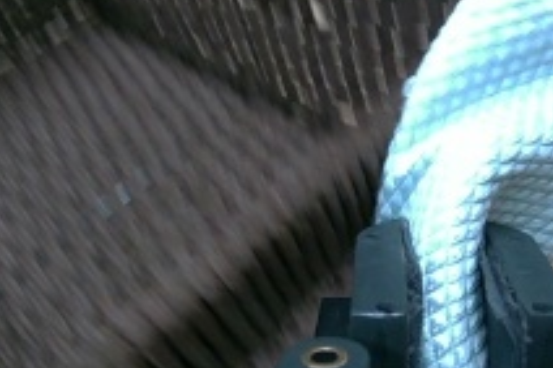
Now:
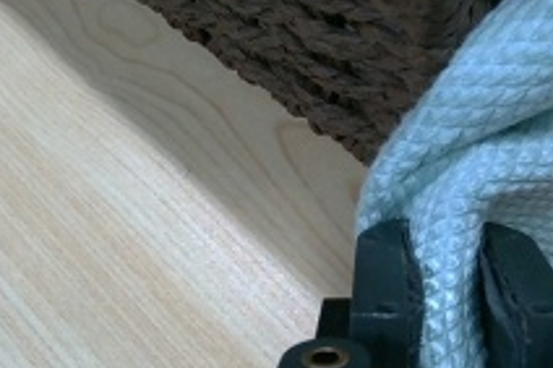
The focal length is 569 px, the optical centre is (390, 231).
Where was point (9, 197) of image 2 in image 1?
out of view
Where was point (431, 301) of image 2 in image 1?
moved
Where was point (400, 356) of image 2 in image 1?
on the gripper
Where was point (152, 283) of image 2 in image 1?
out of view
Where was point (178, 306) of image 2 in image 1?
out of view
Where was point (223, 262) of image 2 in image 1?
out of view
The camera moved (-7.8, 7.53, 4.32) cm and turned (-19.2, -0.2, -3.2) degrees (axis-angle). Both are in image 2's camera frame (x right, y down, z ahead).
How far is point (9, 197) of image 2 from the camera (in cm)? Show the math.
In image 1: out of view, so can't triangulate
Estimated depth ≈ 15.4 cm
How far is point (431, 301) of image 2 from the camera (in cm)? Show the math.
In image 1: it moved, so can't triangulate
Estimated depth ≈ 8.6 cm
